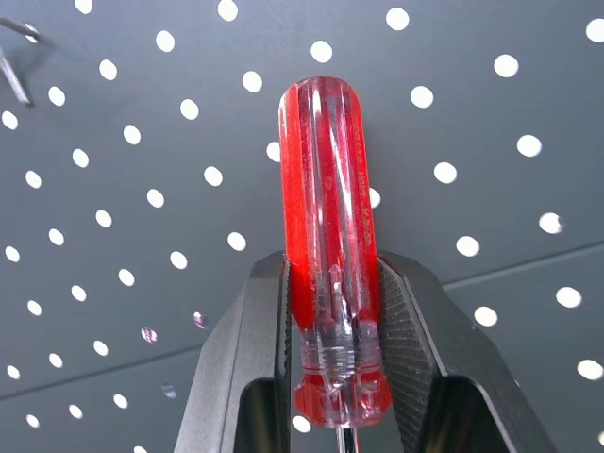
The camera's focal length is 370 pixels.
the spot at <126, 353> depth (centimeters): 14.9
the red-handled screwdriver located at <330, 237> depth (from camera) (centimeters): 8.8
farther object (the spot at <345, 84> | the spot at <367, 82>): spot at <367, 82>
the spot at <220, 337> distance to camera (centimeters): 6.5
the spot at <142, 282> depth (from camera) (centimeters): 14.2
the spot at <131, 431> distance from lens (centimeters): 15.4
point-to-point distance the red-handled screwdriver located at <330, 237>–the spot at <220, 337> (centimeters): 3.5
